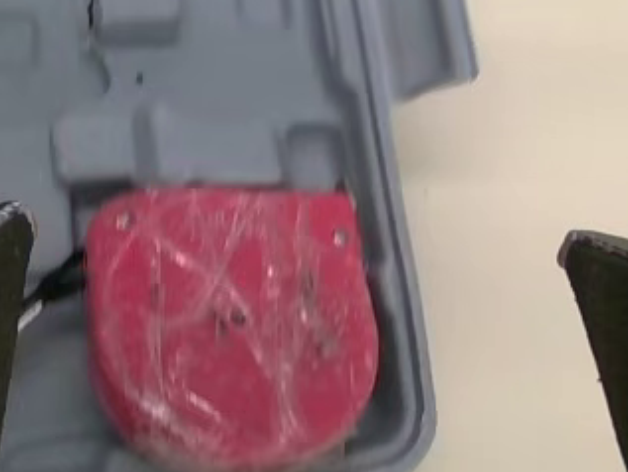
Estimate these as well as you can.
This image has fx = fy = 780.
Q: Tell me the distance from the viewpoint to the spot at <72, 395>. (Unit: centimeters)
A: roughly 15 centimeters
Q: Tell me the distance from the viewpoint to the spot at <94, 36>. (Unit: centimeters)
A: roughly 17 centimeters
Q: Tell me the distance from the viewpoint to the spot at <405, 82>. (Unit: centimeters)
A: roughly 17 centimeters
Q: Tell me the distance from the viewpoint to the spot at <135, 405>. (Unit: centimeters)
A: roughly 14 centimeters
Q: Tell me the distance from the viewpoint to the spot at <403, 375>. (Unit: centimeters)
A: roughly 17 centimeters
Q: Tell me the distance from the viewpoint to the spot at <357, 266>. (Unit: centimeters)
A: roughly 17 centimeters
